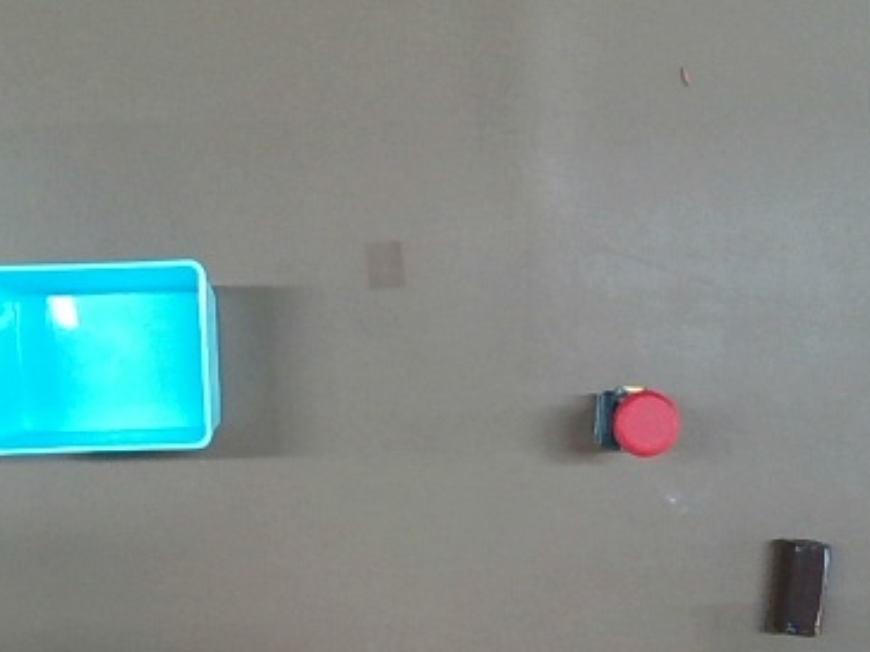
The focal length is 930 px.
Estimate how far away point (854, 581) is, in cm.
63.2
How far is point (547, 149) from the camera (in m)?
0.60
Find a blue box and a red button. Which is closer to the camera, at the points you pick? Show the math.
Blue box: pixel (80, 358), depth ≈ 60.0 cm
Red button: pixel (643, 423), depth ≈ 54.0 cm
Compare the depths: 54.0 < 60.0
Closer to the camera: red button
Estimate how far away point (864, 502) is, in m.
0.63
